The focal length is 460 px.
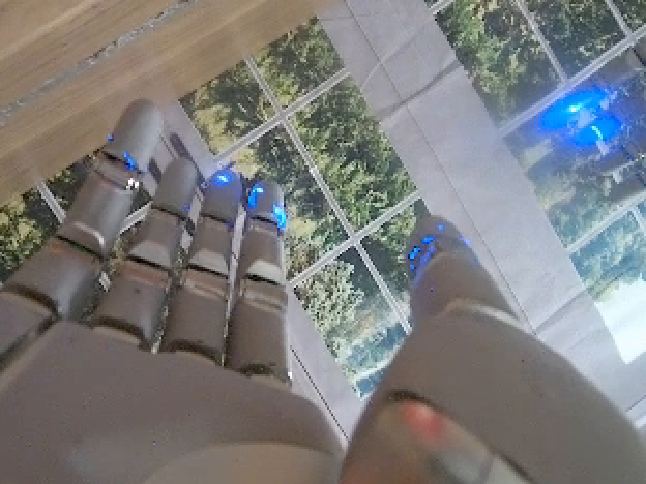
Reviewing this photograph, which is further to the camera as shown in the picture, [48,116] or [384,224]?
[384,224]

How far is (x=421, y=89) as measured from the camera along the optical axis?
69.7 cm

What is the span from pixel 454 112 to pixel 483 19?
0.437 ft

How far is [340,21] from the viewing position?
2.198 feet

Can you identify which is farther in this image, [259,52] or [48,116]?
[259,52]

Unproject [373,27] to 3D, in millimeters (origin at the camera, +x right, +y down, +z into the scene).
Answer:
(68, -284, 681)

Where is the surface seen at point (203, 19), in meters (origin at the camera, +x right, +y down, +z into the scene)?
(-0.115, -0.195, 0.428)

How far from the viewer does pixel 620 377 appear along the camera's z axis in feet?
2.545

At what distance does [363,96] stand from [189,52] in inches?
11.11

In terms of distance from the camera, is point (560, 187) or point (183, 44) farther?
point (560, 187)

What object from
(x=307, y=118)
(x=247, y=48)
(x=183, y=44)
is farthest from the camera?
(x=307, y=118)

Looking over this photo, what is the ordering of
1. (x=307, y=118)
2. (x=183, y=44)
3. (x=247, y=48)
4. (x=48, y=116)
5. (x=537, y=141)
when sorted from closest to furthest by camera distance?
(x=48, y=116) < (x=183, y=44) < (x=247, y=48) < (x=307, y=118) < (x=537, y=141)

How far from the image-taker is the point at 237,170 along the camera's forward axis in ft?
2.105

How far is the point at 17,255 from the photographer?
57.9cm

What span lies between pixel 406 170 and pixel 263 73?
24.3cm

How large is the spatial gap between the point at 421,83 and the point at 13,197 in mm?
582

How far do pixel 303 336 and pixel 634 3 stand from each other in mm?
686

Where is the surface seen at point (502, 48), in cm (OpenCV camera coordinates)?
(25.6, -26.3, 72.3)

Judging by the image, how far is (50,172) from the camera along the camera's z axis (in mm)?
558

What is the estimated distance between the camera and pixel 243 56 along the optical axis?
2.038 feet

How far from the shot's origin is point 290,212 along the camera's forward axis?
0.663 meters

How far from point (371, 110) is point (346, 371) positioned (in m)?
0.353

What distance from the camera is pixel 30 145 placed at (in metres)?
0.443
